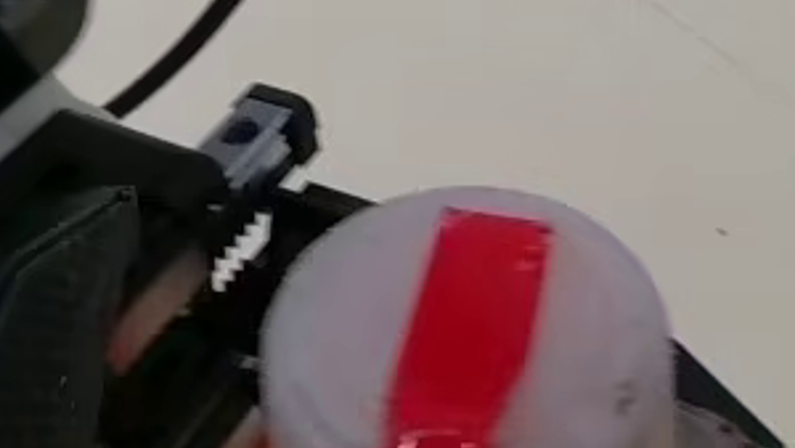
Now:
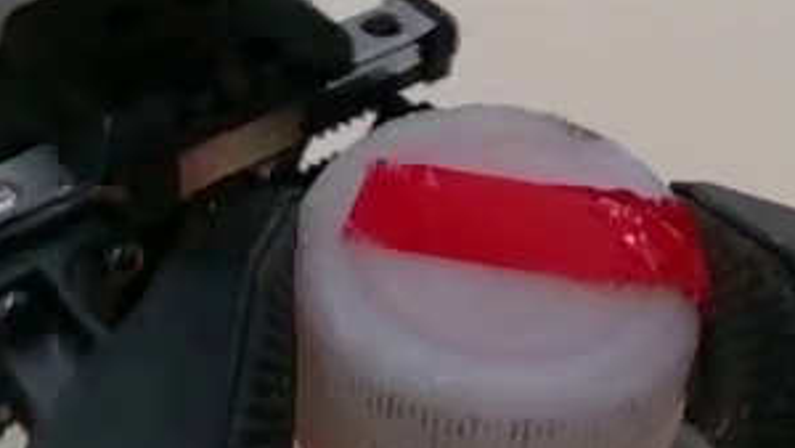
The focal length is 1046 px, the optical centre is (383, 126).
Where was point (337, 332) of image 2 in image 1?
moved
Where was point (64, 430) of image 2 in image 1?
on the gripper
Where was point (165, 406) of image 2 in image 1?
on the gripper
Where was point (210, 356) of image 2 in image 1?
on the gripper
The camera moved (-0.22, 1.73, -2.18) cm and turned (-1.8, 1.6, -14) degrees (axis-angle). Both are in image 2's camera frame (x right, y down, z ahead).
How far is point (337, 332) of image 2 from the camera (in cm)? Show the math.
Match in image 1: it moved, so can't triangulate
Depth ≈ 8.3 cm
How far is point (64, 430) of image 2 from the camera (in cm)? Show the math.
Match in image 1: it moves with the camera, so can't triangulate
Depth ≈ 6.5 cm
